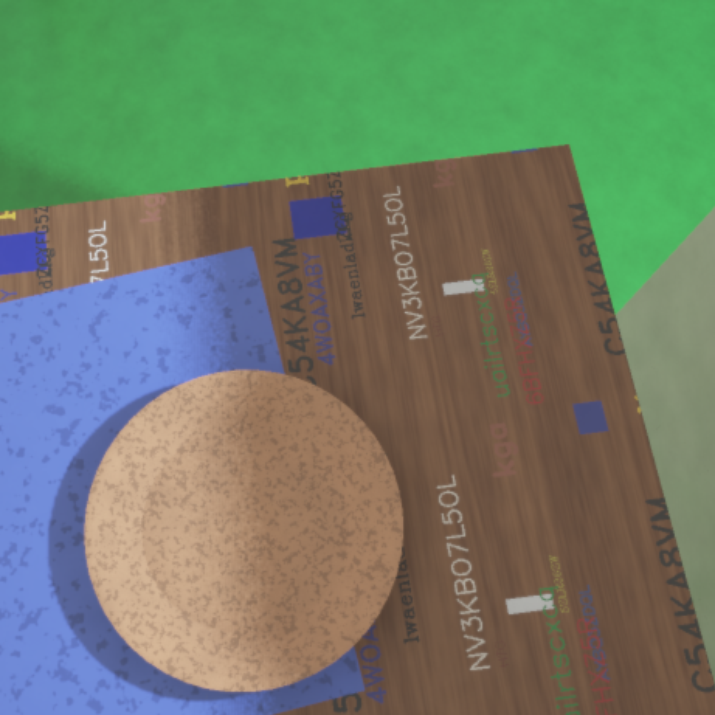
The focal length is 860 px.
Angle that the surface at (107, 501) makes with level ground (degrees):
27 degrees
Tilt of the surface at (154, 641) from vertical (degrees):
63 degrees
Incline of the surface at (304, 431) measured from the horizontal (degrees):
25 degrees
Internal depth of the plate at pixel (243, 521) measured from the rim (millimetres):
17 millimetres
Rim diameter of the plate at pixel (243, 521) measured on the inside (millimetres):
216 millimetres
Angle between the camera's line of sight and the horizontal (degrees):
71 degrees
